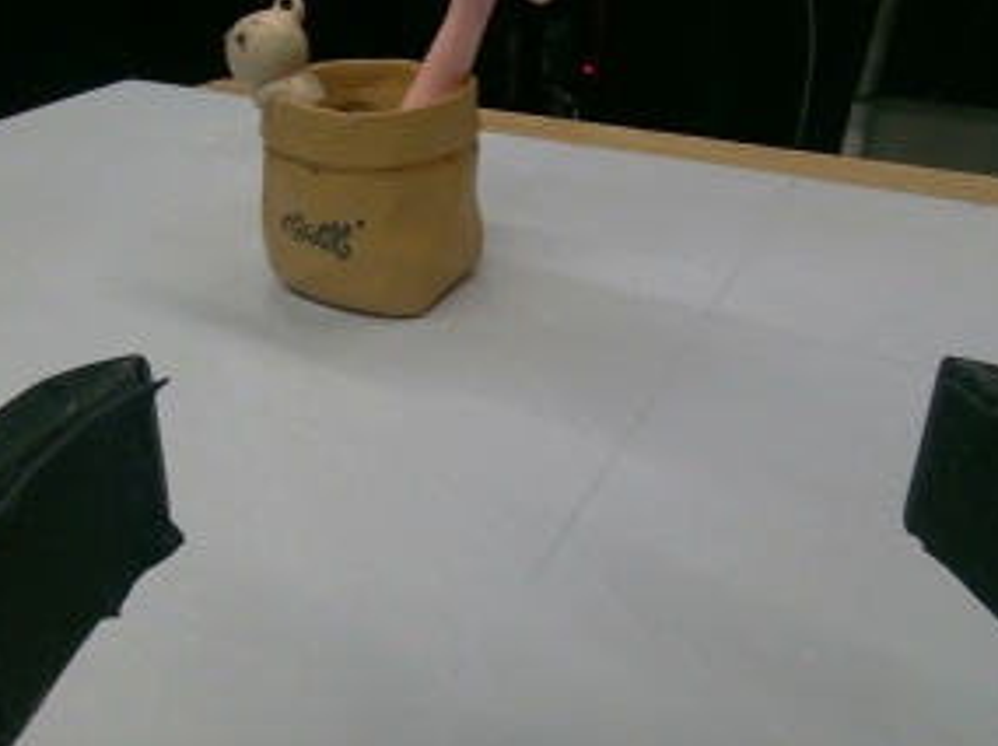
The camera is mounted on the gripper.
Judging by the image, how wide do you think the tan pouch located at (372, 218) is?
approximately 3.0 in
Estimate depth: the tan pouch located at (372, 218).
approximately 10.2 in
